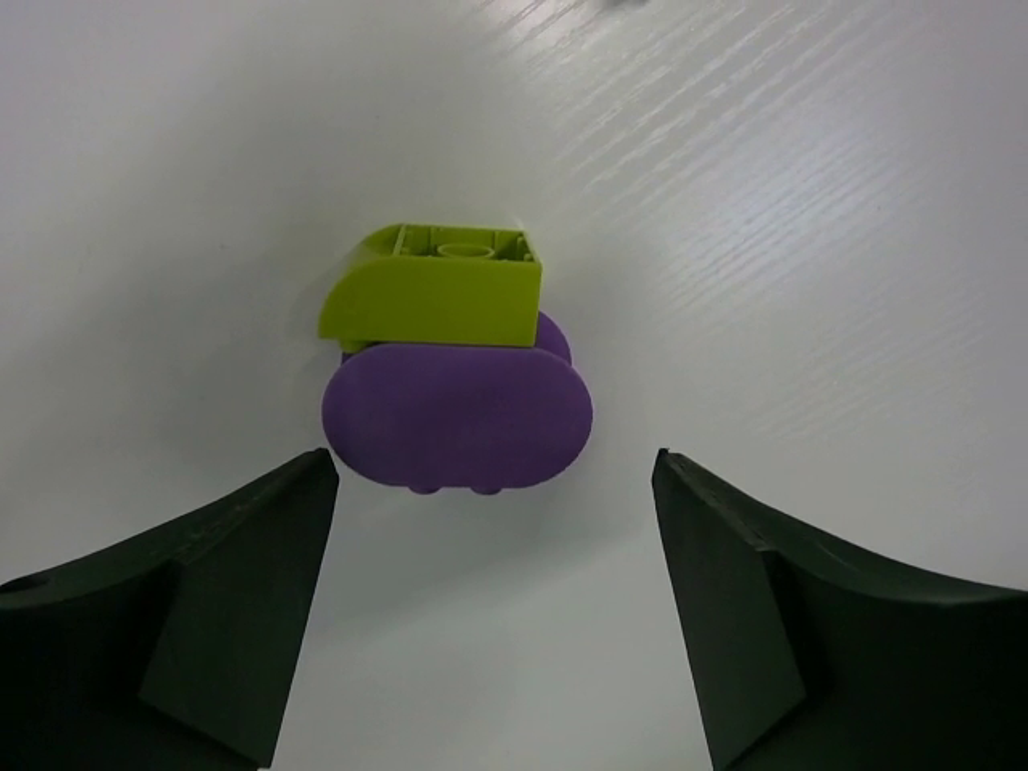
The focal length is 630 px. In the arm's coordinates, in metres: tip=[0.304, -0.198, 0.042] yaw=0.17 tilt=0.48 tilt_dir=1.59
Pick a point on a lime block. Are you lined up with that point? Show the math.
Lime block: pixel (436, 291)
Going straight down, the gripper lands at: (491, 456)
Gap right in the image ≈ -0.011 m
Gap up in the image ≈ 0.041 m
Image right, in the arm's axes = (cos(yaw), sin(yaw)) = (cos(0.17), sin(0.17)) = (0.986, 0.169)
Image up, in the arm's axes = (-sin(yaw), cos(yaw)) = (-0.169, 0.986)
Move = gap right × image right + gap up × image up = -0.011 × (0.986, 0.169) + 0.041 × (-0.169, 0.986) = (-0.018, 0.039) m
Goal = tip + move = (0.304, -0.198) + (-0.018, 0.039) = (0.286, -0.159) m
Distance to move = √((-0.018)² + 0.039²) = 0.043 m
Lined up (within 0.02 m)? 0.043 ≥ 0.02, so no
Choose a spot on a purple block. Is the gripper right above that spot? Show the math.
Purple block: pixel (460, 423)
Going straight down, the gripper lands at: (491, 456)
Gap right in the image ≈ -0.008 m
Gap up in the image ≈ 0.009 m
Image right, in the arm's axes = (cos(yaw), sin(yaw)) = (cos(0.17), sin(0.17)) = (0.986, 0.169)
Image up, in the arm's axes = (-sin(yaw), cos(yaw)) = (-0.169, 0.986)
Move = gap right × image right + gap up × image up = -0.008 × (0.986, 0.169) + 0.009 × (-0.169, 0.986) = (-0.009, 0.008) m
Goal = tip + move = (0.304, -0.198) + (-0.009, 0.008) = (0.295, -0.190) m
Distance to move = √((-0.009)² + 0.008²) = 0.012 m
Lined up (within 0.02 m)? 0.012 < 0.02, so yes
